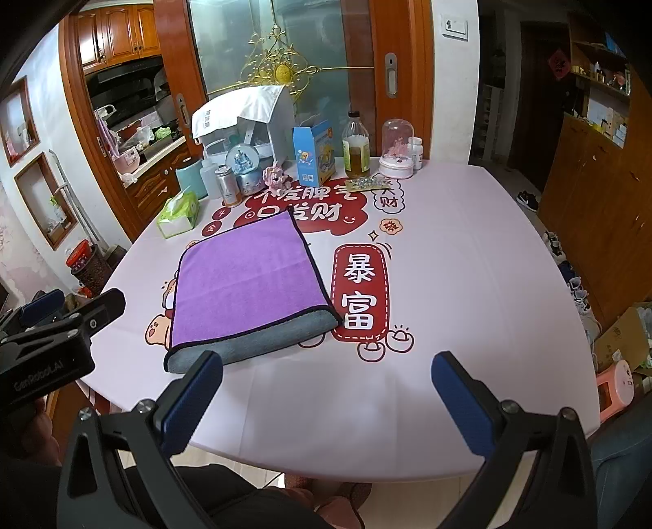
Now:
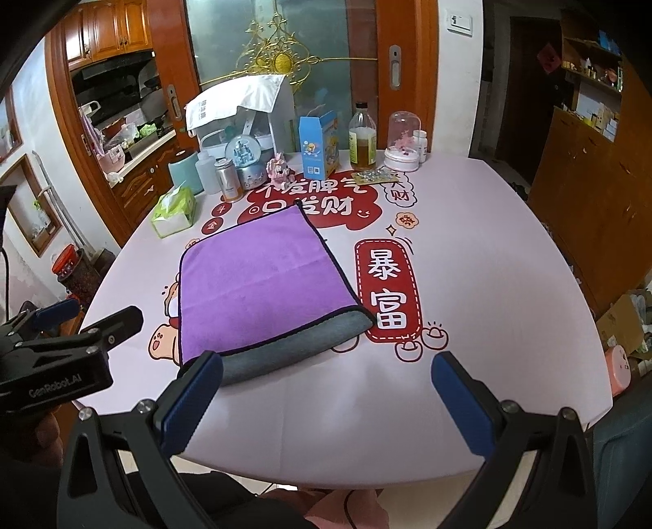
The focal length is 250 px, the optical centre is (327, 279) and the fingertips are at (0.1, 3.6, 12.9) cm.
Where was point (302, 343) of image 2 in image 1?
[273, 336]
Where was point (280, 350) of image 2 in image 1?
[253, 342]
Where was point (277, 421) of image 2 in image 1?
[243, 405]
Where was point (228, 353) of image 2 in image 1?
[209, 342]
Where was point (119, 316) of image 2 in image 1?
[101, 299]
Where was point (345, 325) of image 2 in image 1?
[311, 322]
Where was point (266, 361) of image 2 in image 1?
[240, 350]
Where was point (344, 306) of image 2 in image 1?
[314, 305]
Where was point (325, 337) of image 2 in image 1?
[292, 333]
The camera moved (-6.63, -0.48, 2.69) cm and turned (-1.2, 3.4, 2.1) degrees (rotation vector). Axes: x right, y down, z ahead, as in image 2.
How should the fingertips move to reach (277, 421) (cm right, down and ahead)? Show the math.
Same point in image 1: (243, 405)
Lens distortion: too large to triangulate
Depth by eye ≈ 27.3 cm
Right of the camera ≈ -6.2 cm
Down from the camera ≈ 17.8 cm
From the fingertips = (right, down, depth) − fingertips = (-6.2, 17.8, 27.3) − (0.1, 3.6, 12.9) = (-6.3, 14.2, 14.4) cm
Is that point where the fingertips would close? no
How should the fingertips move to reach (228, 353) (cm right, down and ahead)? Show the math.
Same point in image 1: (209, 342)
Lens distortion: too large to triangulate
Depth by eye ≈ 32.4 cm
Right of the camera ≈ -14.0 cm
Down from the camera ≈ 10.5 cm
From the fingertips = (right, down, depth) − fingertips = (-14.0, 10.5, 32.4) − (0.1, 3.6, 12.9) = (-14.1, 6.9, 19.5) cm
Is that point where the fingertips would close? no
